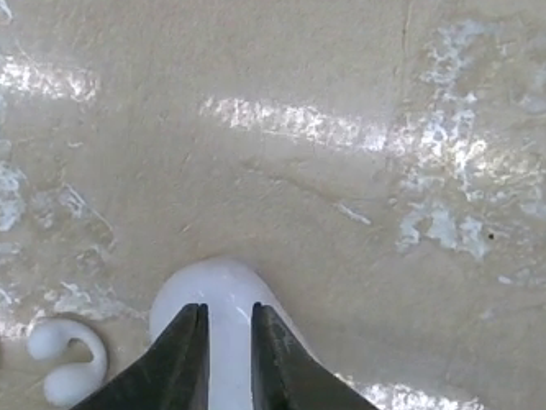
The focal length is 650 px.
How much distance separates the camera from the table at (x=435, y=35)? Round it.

21 centimeters.

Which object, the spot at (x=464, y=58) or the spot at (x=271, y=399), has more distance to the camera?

The spot at (x=464, y=58).

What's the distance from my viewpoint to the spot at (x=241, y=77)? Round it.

21 centimeters.

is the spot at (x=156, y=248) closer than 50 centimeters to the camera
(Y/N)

Y.

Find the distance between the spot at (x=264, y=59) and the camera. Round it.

21 centimeters.

